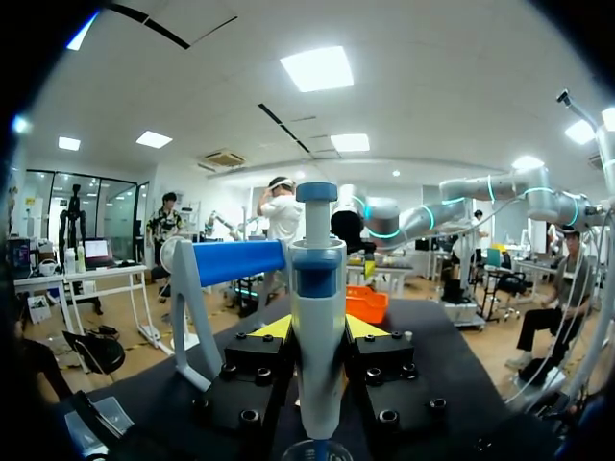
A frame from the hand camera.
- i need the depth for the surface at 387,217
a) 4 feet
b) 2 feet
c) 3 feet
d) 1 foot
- b) 2 feet
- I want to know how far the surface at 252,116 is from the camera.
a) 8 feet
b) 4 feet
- a) 8 feet
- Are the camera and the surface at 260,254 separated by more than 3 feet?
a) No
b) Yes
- a) No
